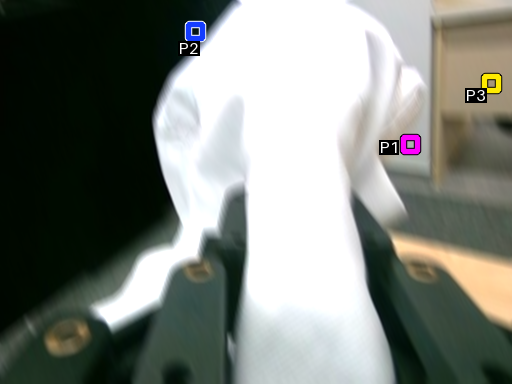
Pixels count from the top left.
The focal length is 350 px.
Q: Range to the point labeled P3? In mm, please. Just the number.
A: 1190
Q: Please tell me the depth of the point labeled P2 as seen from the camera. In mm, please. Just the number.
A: 1340
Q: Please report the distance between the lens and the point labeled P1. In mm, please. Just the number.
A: 1498
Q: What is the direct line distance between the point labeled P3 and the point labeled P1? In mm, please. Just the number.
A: 383
